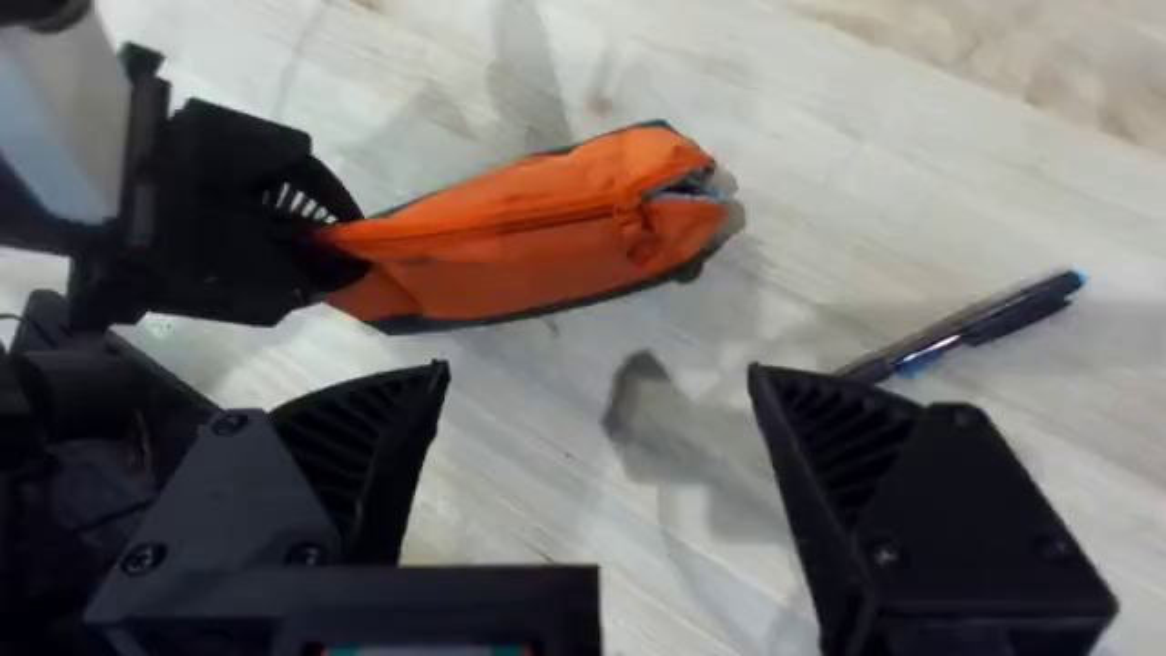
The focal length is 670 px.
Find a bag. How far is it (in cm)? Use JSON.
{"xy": [529, 237], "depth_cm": 30.7}
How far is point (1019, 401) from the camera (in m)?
0.324
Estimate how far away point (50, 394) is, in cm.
41.3
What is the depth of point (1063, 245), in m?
0.318
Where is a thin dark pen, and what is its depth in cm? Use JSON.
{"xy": [964, 323], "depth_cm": 32.4}
